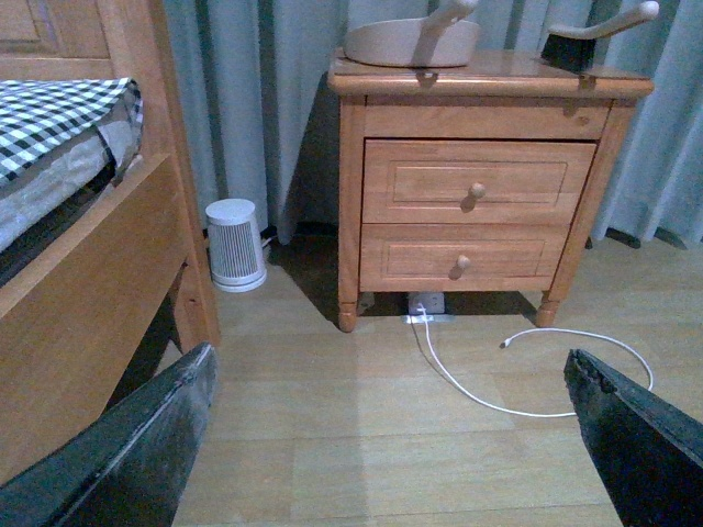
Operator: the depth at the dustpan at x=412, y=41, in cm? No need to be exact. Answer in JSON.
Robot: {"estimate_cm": 64}
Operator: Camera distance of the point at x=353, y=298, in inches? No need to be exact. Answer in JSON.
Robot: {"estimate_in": 34}
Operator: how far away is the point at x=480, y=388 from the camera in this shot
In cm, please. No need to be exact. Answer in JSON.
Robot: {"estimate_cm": 78}
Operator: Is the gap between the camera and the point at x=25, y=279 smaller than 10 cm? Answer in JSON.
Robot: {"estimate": false}
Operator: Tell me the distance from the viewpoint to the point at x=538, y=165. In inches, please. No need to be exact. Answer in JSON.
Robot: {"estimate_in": 28}
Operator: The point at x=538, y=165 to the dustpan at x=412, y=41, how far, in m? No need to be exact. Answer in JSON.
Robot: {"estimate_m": 0.29}
